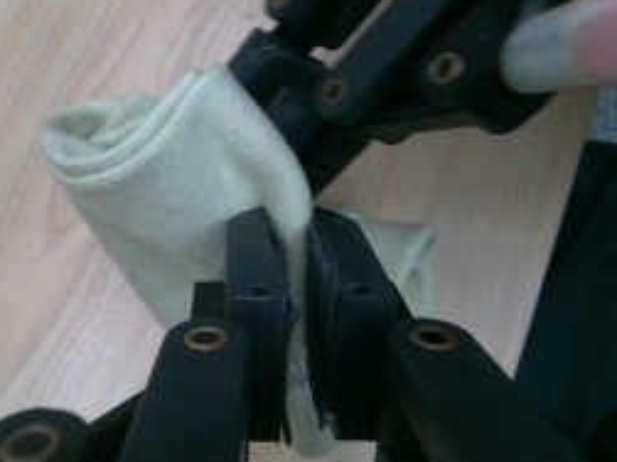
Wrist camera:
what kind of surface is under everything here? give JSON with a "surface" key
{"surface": "light wood-grain tabletop"}
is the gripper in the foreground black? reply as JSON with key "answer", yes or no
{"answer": "yes"}
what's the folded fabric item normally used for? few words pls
wiping or cleaning
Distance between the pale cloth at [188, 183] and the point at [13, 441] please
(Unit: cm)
4.3 cm
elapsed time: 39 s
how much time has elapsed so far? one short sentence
39 s have elapsed so far.
